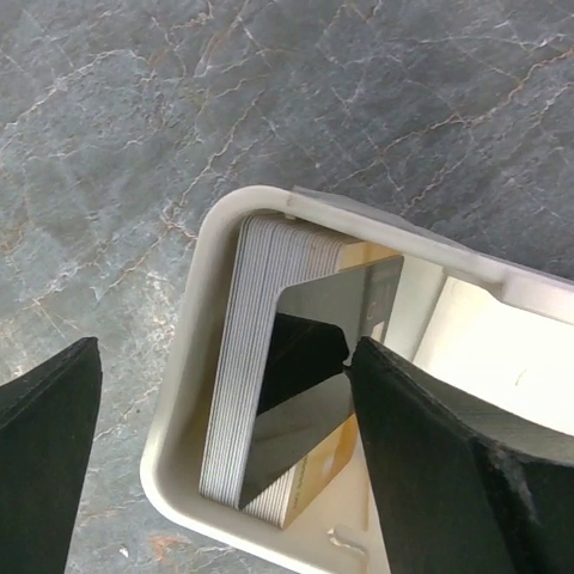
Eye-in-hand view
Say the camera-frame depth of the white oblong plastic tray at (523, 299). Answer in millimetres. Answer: 112
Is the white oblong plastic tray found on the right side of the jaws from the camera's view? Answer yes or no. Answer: Yes
